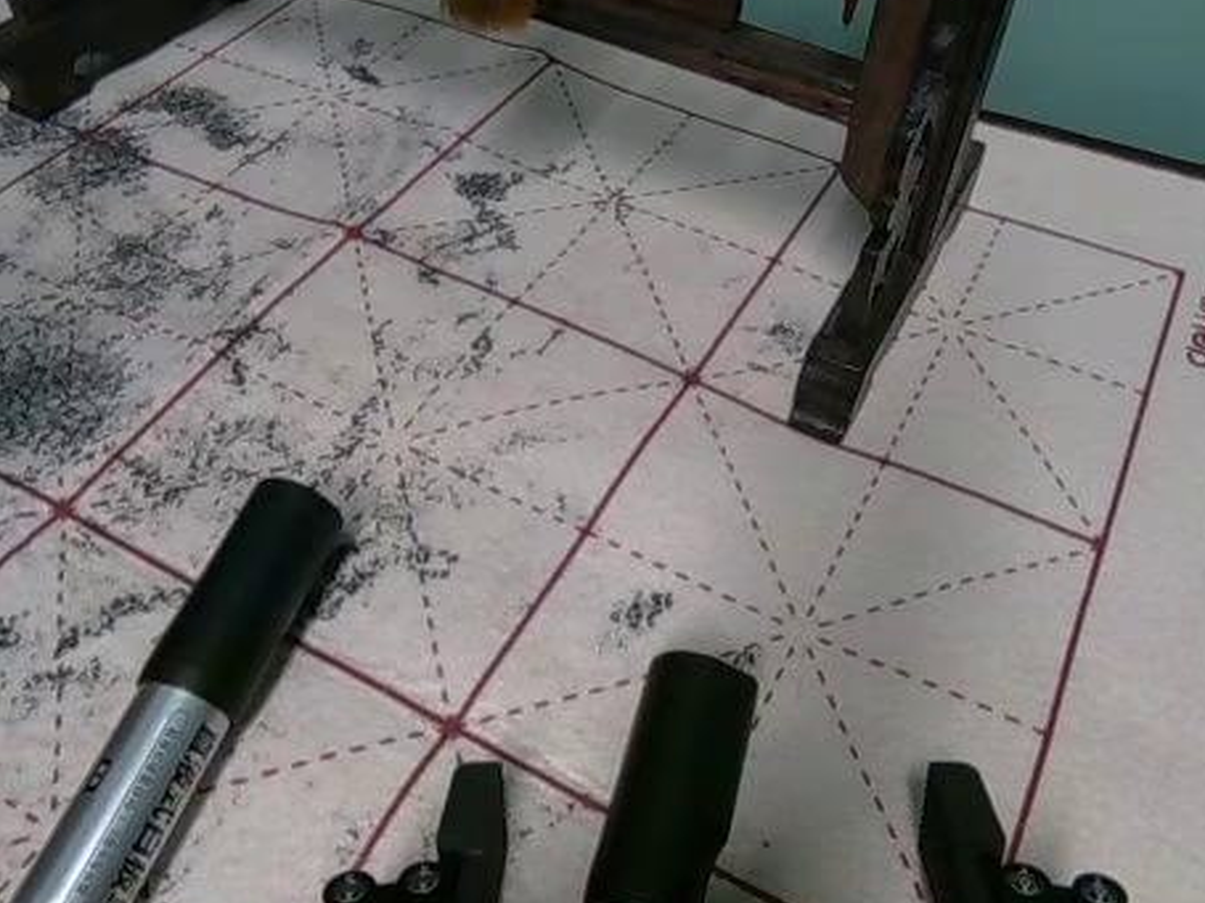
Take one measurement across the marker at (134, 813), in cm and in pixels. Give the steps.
Actual size ≈ 1.6 cm
Edges: (84, 784), (169, 834)
Apparent size = √((169 − 84)² + (834 − 784)²) = 99 px
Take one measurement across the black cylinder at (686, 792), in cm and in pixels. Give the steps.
Actual size ≈ 2.0 cm
Edges: (618, 773), (732, 805)
Apparent size = √((732 − 618)² + (805 − 773)²) = 118 px
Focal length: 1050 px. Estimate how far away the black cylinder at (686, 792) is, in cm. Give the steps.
Depth = focal length × actual size ÷ apparent size = 1050 × 2.0 ÷ 118 = 17.8 cm
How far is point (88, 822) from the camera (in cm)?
16.4
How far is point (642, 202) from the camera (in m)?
0.288
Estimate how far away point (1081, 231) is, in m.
0.286
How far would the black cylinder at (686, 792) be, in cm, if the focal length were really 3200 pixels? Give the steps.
Depth = focal length × actual size ÷ apparent size = 3200 × 2.0 ÷ 118 = 54.2 cm
